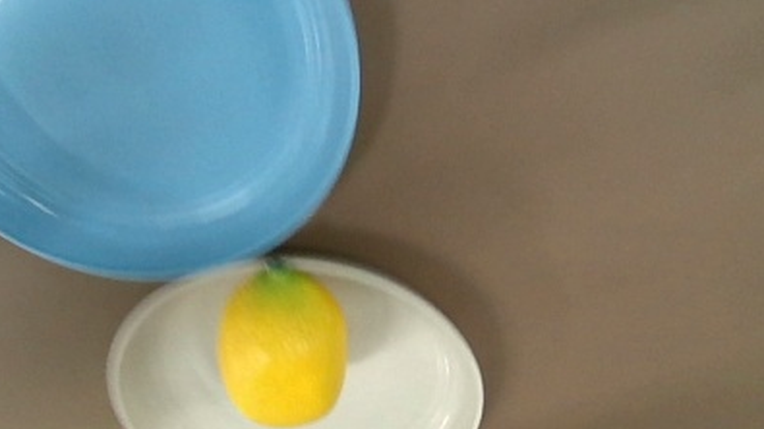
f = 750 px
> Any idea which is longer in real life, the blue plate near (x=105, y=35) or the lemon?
the blue plate
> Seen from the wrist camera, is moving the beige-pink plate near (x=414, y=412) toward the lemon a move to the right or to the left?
left
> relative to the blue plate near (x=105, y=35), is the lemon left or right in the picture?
right
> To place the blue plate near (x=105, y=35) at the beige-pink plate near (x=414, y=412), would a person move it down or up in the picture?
down
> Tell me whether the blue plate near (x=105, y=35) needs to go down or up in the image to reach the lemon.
down
